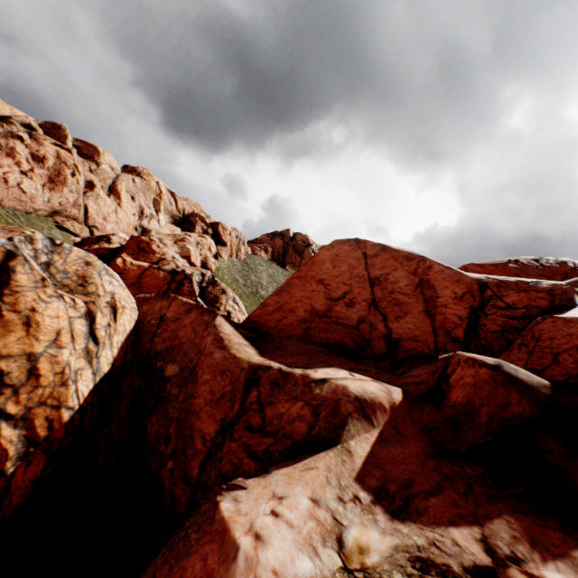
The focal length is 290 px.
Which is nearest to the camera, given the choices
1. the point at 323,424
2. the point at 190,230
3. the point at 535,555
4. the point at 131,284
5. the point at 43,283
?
the point at 535,555

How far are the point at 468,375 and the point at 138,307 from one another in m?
17.7

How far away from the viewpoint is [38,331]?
10438mm

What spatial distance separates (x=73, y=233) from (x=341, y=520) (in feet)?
86.7

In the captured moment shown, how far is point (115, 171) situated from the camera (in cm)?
2930

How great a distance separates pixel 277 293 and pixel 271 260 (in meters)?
47.4

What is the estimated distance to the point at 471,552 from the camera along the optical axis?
582 cm

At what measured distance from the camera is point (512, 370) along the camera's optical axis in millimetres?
10102

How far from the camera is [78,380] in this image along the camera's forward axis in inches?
436

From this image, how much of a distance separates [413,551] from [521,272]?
2777cm

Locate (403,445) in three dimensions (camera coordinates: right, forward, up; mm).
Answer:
(3644, 9219, -4998)

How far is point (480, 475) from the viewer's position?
25.9 ft

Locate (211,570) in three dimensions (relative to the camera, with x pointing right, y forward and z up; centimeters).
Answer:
(-134, 500, -487)

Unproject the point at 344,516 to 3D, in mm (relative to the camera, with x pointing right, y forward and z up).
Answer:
(1230, 6398, -5029)

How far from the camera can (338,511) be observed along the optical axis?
6.43m

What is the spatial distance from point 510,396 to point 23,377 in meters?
16.1

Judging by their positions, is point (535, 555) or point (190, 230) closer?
point (535, 555)

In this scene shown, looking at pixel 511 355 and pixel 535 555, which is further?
pixel 511 355

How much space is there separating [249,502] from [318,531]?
160 cm

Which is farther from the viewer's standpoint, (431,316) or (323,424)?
(431,316)

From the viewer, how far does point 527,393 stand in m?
9.27

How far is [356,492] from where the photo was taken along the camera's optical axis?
707 centimetres

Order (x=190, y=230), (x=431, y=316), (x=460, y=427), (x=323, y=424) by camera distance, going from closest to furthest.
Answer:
1. (x=323, y=424)
2. (x=460, y=427)
3. (x=431, y=316)
4. (x=190, y=230)
